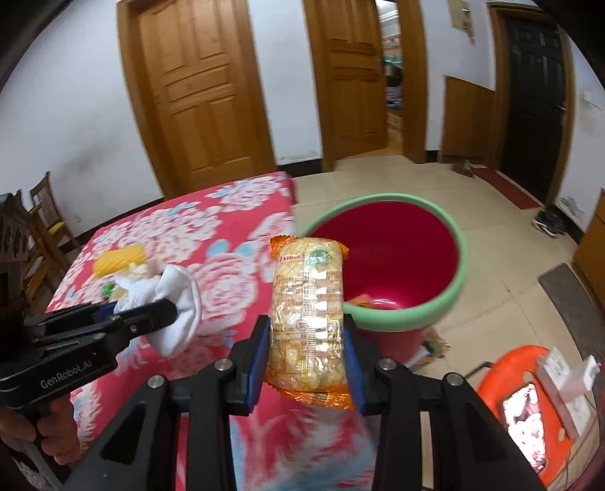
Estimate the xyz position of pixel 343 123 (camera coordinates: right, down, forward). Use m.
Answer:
(0.356, -1.225, 1.752)

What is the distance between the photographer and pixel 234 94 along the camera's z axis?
4.495 ft

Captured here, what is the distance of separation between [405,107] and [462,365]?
2.112m

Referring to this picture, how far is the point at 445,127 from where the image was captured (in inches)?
60.54

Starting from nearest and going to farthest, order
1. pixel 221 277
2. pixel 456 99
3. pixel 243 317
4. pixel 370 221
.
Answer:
pixel 243 317, pixel 221 277, pixel 370 221, pixel 456 99

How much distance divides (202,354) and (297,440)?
0.373ft

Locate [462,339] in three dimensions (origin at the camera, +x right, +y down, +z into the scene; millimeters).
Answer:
(578, 277, 662)

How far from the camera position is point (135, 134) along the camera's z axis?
1.212 metres

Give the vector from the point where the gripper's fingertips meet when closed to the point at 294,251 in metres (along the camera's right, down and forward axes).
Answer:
(-0.006, -0.043, 0.006)

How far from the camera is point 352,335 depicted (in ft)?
0.322

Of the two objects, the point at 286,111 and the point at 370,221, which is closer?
the point at 370,221

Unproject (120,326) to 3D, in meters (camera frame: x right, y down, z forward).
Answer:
(-0.103, 0.036, 0.097)

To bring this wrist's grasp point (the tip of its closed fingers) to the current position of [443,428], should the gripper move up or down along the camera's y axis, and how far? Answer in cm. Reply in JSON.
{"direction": "down", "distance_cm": 1.6}

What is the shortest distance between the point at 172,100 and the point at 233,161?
0.778 m

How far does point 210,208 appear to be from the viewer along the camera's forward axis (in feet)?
1.291

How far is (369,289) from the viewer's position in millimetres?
484

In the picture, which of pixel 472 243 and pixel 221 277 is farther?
pixel 472 243

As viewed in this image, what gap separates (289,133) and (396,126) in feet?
6.505

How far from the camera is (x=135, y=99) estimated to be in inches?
40.30

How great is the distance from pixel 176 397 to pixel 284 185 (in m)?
0.404

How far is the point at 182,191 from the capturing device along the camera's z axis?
1.798 metres

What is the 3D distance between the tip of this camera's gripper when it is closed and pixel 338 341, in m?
0.031

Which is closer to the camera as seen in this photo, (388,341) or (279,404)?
(279,404)

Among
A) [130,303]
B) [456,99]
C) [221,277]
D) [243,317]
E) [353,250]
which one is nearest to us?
[130,303]

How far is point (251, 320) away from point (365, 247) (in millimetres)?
284

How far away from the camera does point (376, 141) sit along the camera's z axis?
6.648 feet

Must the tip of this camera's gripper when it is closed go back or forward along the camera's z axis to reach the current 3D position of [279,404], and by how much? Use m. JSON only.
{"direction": "forward", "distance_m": 0.021}
